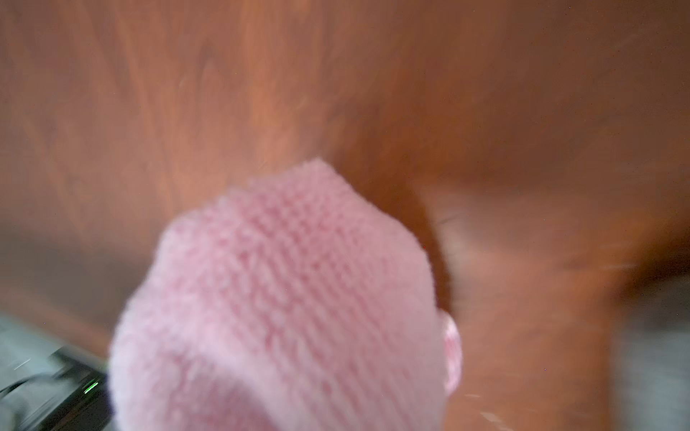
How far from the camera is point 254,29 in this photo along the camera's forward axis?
9.3 centimetres

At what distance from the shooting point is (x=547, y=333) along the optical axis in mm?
112

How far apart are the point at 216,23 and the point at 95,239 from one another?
192mm

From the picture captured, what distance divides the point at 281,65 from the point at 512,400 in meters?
0.199

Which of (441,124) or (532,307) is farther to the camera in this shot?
(532,307)

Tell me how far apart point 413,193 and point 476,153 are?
2.7 centimetres

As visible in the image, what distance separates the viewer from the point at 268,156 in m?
0.115

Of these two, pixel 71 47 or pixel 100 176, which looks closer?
pixel 71 47

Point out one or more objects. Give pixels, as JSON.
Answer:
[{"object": "cloth", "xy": [283, 298]}]

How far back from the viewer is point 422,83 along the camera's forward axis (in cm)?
8.5

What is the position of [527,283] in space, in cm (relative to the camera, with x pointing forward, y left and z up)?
(10.4, -8.2, -2.8)

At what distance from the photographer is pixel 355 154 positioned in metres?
0.102

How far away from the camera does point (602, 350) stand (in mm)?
108

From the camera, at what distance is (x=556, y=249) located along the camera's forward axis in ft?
0.312

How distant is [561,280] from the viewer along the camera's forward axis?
0.100 meters

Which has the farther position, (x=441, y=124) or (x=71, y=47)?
(x=71, y=47)

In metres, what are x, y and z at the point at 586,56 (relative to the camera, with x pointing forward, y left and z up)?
(0.070, -0.073, 0.043)

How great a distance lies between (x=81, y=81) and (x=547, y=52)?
0.684 ft
